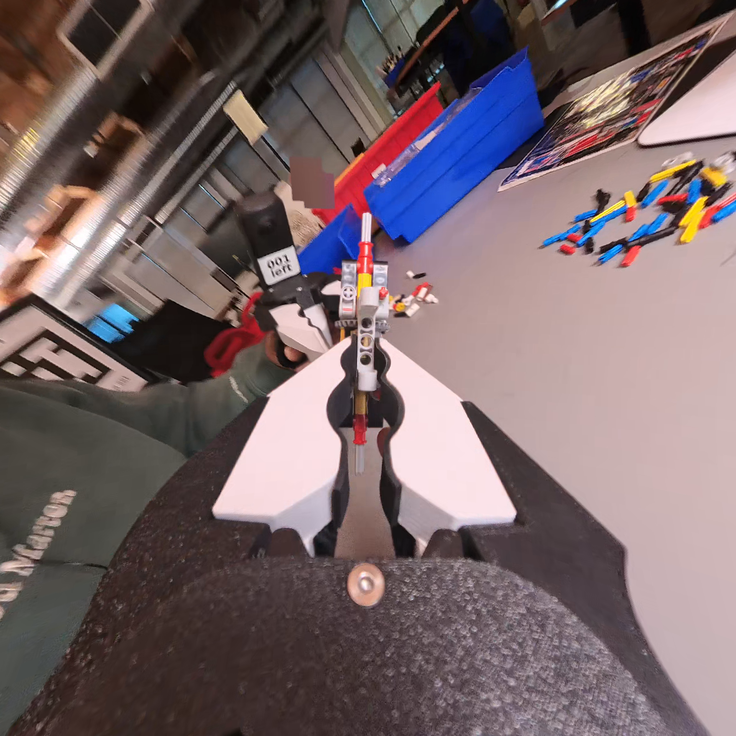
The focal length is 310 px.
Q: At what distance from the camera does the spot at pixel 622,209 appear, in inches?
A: 9 inches
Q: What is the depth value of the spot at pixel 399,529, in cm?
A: 19 centimeters
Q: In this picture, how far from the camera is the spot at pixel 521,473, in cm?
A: 7 centimeters
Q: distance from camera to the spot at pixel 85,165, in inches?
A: 156 inches
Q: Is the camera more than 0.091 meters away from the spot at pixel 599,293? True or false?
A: true
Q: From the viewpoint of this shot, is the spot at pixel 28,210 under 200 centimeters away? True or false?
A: false
